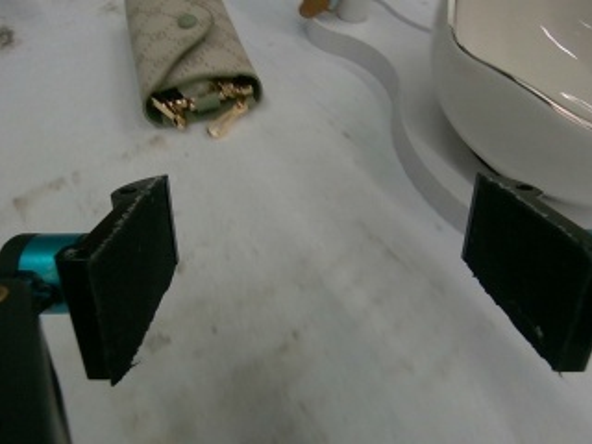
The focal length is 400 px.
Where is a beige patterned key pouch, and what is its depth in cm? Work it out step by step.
Location: (200, 86)
Edges: (137, 75), (244, 54)
Size in pixels = sqrt((244 - 137)^2 + (75 - 54)^2) = 109 px
Real size ≈ 5.6 cm
Depth = focal length * real size / size in pixels = 400 * 5.6 / 109 = 20.6 cm
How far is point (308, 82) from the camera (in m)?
0.239
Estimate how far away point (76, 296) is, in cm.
6.8
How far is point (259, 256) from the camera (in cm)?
16.9
